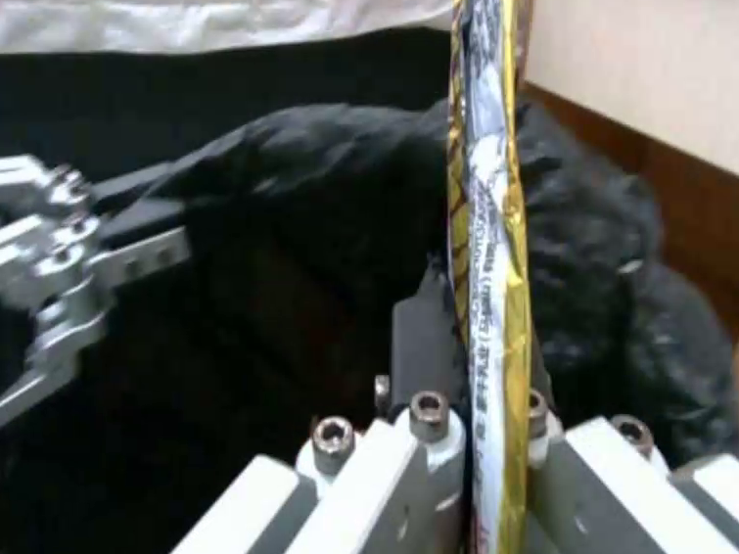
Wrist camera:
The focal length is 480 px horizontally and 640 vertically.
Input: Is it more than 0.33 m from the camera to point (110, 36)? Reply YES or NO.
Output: YES
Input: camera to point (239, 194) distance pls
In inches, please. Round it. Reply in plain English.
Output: The distance from the camera to point (239, 194) is 7 in.
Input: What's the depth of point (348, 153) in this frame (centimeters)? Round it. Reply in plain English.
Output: Along the camera's viewing axis, point (348, 153) is 17 cm out.
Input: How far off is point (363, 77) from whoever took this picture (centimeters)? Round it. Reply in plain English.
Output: Point (363, 77) appears at a camera distance of 68 cm.
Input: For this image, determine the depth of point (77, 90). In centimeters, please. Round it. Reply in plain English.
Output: Point (77, 90) is at a depth of 56 cm.
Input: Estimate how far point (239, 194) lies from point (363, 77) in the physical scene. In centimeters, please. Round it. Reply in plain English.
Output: The distance from point (363, 77) to point (239, 194) is 54 cm.
